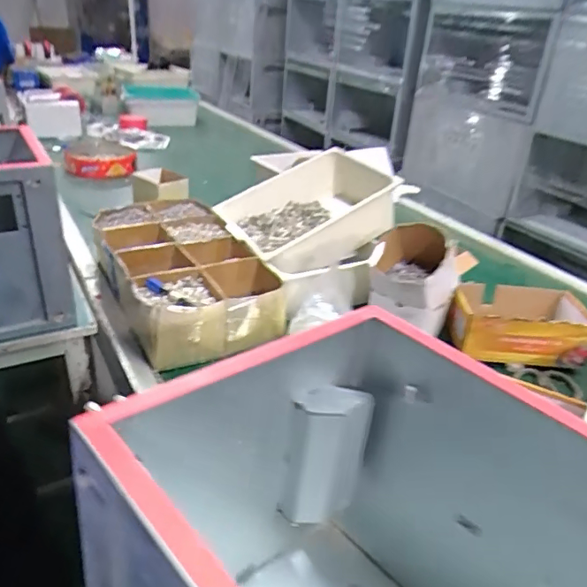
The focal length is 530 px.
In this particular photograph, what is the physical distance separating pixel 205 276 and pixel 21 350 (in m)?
0.361

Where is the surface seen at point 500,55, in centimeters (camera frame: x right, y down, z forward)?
(77.8, -89.4, 199.4)

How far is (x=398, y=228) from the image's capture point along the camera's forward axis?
3.435ft

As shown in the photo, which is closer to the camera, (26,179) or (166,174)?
(26,179)

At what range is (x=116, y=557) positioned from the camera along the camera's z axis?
351 millimetres

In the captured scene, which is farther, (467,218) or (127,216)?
(467,218)

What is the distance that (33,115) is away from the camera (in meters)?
2.024

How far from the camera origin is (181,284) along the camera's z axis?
0.961m

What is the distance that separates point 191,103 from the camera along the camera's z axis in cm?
240.5

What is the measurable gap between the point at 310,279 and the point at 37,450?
3.141 ft

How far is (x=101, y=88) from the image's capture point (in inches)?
103.27

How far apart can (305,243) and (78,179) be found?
94.1 centimetres

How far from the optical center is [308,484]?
55.4 centimetres

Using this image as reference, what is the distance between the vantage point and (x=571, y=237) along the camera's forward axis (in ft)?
5.203

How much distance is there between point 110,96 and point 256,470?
2.391 m

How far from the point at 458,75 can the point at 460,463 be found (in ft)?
5.255

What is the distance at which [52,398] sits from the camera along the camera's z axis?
4.968 ft

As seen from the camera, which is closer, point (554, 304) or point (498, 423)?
point (498, 423)

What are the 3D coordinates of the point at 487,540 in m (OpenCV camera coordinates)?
(0.183, 0.233, 0.501)

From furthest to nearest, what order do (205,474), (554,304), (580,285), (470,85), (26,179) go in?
1. (470,85)
2. (580,285)
3. (554,304)
4. (26,179)
5. (205,474)

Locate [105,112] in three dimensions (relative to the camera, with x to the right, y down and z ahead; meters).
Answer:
(-0.820, -0.789, 2.319)

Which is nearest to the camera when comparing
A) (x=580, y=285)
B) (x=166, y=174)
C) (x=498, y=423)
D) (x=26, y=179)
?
(x=498, y=423)

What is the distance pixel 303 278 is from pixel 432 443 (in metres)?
0.541
